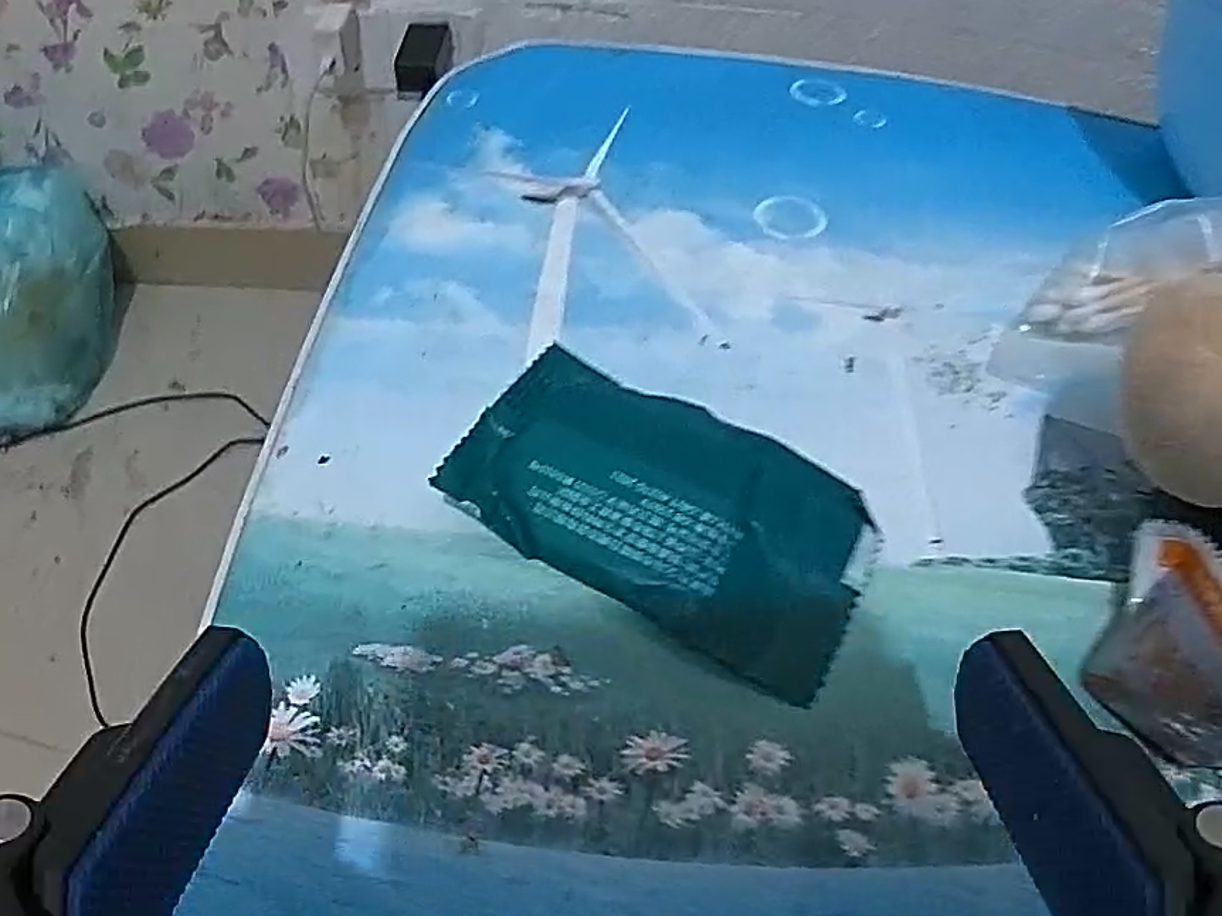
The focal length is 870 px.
Operator: If someone said the orange snack packet at (1191, 648) is to the right of the dark green pouch in this photo, would they be wrong?
Robot: No.
Operator: Scanning the photo from the right edge inward, does the orange snack packet at (1191, 648) show up earlier than the dark green pouch?
Robot: Yes.
Operator: Sharing only one half of the picture, left or right, which half would mostly show the green rubbish bag at (0, 306)?
Robot: Left.
